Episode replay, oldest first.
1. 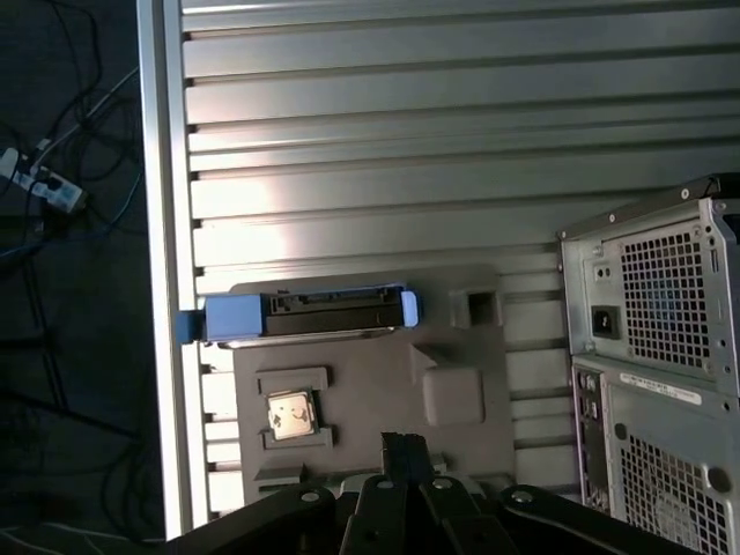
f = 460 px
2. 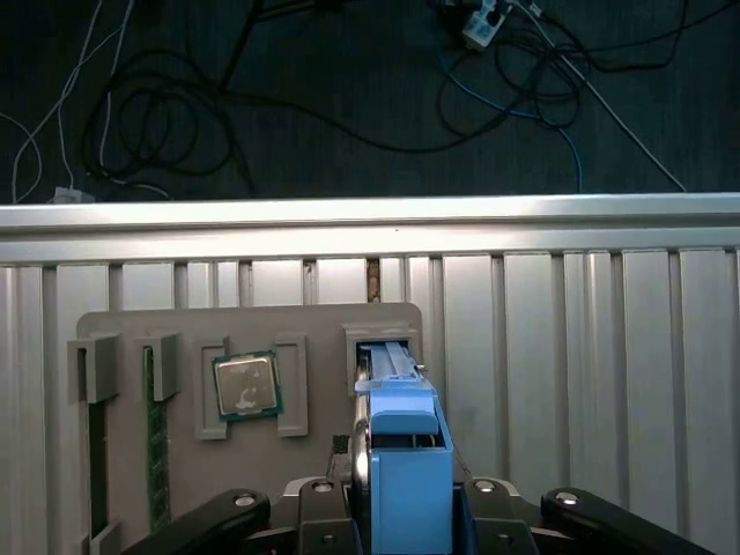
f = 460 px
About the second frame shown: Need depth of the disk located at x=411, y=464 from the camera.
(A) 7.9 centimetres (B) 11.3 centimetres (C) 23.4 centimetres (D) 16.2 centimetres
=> B
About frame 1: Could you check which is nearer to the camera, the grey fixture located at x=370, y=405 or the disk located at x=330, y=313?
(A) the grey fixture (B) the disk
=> B
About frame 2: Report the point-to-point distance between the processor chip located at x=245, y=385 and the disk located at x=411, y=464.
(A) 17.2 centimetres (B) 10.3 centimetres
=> A
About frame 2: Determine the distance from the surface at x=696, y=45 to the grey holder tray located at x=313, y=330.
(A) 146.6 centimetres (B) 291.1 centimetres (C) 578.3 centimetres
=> A
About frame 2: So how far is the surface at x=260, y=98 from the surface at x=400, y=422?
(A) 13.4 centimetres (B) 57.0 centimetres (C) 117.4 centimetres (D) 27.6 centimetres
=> C
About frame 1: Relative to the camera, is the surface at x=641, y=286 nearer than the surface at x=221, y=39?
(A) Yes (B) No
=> A
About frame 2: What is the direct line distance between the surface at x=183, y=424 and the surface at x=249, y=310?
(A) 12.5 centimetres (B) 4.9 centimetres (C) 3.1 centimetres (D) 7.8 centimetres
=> D
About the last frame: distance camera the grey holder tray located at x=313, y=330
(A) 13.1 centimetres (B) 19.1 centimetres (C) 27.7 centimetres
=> C
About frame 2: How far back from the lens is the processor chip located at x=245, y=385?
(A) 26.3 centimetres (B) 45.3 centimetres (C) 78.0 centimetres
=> A
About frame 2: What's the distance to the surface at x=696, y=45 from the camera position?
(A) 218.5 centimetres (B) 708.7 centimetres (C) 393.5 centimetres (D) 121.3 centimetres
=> D
